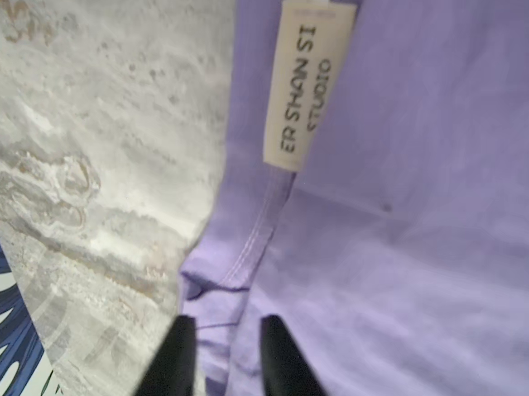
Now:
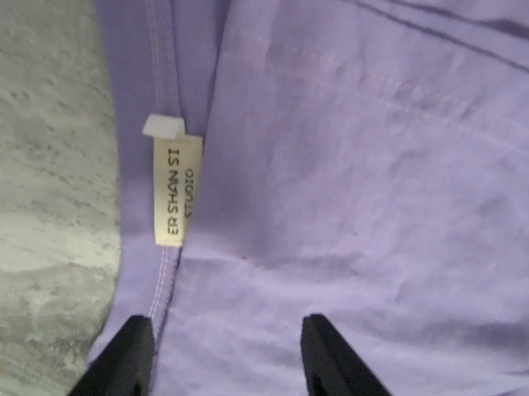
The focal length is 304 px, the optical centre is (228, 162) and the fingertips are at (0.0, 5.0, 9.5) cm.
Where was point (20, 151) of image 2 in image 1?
[201, 121]
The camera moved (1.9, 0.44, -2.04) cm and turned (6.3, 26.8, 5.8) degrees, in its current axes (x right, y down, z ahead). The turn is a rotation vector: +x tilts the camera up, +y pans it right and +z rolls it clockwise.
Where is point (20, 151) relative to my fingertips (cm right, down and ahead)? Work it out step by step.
In image 1: (201, 121)
Lens distortion: small
Without the rotation = (201, 121) rotated by (-6.3, -26.8, -5.8) degrees = (37, 163)
Shift in x = 37 − 20 = 17 px
Pixels from centre = 37 − 228 = -191 px
Depth = (focal length × move right − pixels from centre × move ahead) / shift = (304 × 1.9 − (-191) × (-2.04)) / 17 = (577.6 − 389.64) / 17 = 187.96 / 17 = 11.1 cm
Right of the camera = (x − centre x) × depth / focal length = (20 − 228) × 11.1 / 304 = -7.6 cm
Down from the camera = (y − centre y) × depth / focal length = (151 − 162) × 11.1 / 304 = -0.4 cm
Offset = (right, down, depth) − fingertips = (-7.6, -0.4, 11.1) − (0.0, 5.0, 9.5) = (-7.6, -5.4, 1.6) cm
Is that point where the fingertips would close? no
